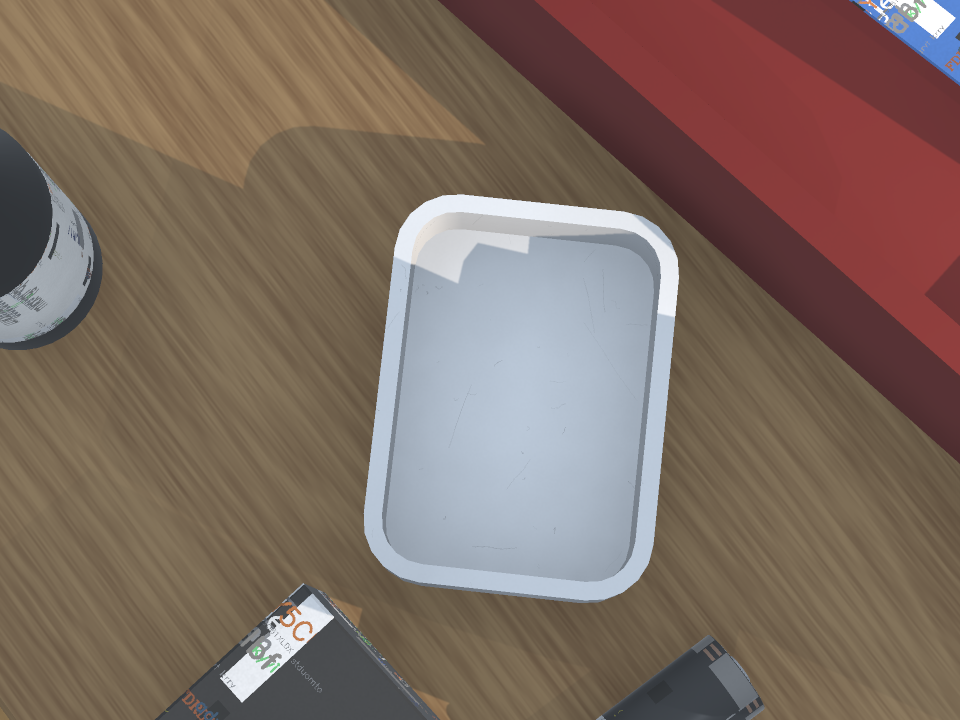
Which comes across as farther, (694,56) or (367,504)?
(694,56)

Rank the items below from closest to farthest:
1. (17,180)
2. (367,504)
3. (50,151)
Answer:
1. (17,180)
2. (367,504)
3. (50,151)

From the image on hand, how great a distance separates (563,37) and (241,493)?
0.538ft

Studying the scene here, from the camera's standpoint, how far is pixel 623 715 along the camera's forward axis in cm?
56.3

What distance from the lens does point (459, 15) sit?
61.1 cm

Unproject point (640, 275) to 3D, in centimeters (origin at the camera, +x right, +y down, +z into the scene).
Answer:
(4.8, -2.5, 60.1)

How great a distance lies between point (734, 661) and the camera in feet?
1.85

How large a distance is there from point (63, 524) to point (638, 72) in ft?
0.70

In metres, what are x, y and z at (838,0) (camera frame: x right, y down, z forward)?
(0.109, -0.109, 0.613)

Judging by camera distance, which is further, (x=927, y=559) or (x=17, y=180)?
(x=927, y=559)

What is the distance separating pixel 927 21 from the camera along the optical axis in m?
0.51

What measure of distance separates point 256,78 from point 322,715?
0.20 metres

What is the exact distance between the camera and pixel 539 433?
0.59 m

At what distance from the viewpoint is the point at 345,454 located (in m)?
0.60

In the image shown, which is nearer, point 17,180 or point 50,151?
point 17,180

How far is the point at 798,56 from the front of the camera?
2.003 feet

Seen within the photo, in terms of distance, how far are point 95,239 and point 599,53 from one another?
0.544 ft

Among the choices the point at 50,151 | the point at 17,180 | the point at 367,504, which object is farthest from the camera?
the point at 50,151

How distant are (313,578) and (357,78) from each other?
0.15 m

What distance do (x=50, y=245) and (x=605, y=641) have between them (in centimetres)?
19.5

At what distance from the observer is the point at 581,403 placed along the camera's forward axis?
0.59 meters

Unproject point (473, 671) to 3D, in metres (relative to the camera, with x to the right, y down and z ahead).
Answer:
(-0.002, 0.091, 0.586)

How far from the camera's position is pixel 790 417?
597 millimetres
